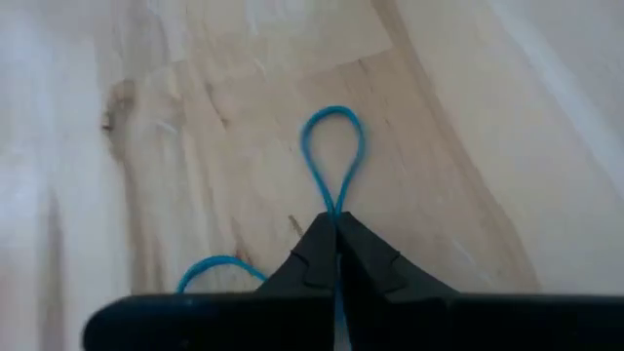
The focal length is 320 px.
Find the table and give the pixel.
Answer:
[467,116]

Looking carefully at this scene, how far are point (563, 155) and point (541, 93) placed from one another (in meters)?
0.023

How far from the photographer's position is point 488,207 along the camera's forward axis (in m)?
0.102

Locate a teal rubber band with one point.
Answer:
(331, 146)

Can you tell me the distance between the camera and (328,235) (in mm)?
84

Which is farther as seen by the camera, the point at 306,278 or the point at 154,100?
the point at 154,100

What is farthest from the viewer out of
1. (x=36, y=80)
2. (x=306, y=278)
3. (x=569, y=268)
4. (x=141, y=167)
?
(x=36, y=80)

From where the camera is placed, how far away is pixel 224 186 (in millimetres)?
116

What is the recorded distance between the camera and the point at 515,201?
0.101 metres

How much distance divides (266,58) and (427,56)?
2.49 inches

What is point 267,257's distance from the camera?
0.349 ft

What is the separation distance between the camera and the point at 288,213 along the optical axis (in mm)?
110

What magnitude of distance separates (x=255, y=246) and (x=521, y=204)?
0.287 ft

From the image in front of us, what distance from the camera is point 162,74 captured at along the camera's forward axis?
134mm

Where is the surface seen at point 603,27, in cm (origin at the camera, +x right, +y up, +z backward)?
(10.6, 5.3, -11.4)

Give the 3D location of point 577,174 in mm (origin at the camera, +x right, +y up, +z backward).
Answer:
(86, 0, -101)

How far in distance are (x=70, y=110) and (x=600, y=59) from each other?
207 mm

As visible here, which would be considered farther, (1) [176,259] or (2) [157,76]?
(2) [157,76]

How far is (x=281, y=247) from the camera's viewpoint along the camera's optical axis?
107mm
